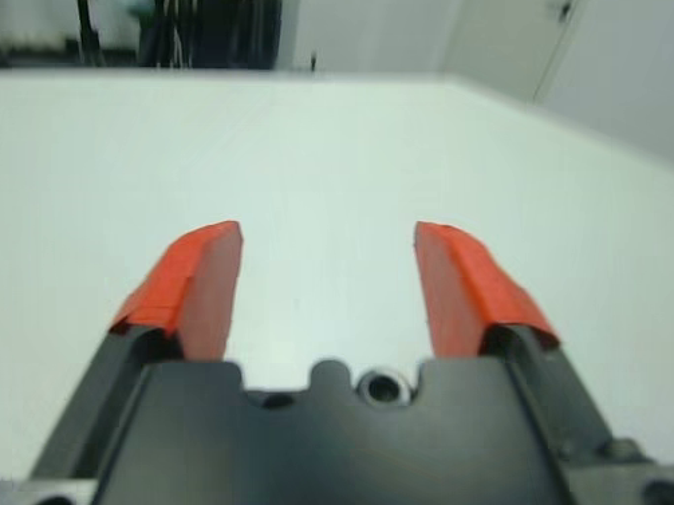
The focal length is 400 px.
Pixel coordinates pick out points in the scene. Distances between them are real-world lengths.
For the log: distance between pixel x=658, y=277 and pixel x=55, y=259? Tell me briefly. approx 17.2 inches
does the camera sit more than 18 inches from pixel x=658, y=277
Yes or no? No.
Please tell me the depth of pixel x=666, y=320 as seen from the camera. Tell me briefly. Its depth is about 11.3 inches.
How far back from the lens is pixel x=118, y=231? Tell me briefly. Looks like 8.6 inches.
Give me the range from the camera to pixel x=55, y=259. Tell me briefly. 7.5 inches from the camera.
